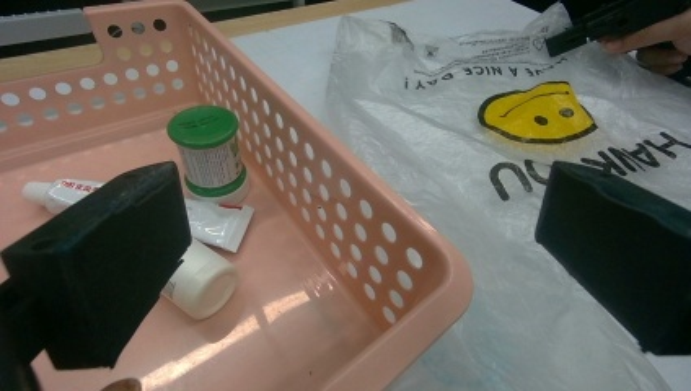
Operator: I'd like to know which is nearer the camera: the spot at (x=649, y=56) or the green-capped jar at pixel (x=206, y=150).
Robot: the green-capped jar at pixel (x=206, y=150)
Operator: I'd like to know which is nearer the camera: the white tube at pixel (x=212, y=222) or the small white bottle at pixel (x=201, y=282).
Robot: the small white bottle
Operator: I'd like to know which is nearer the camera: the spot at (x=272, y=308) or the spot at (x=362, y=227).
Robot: the spot at (x=362, y=227)
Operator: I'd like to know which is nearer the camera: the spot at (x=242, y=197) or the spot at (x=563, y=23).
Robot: the spot at (x=242, y=197)
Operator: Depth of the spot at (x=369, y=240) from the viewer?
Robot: 6.3in
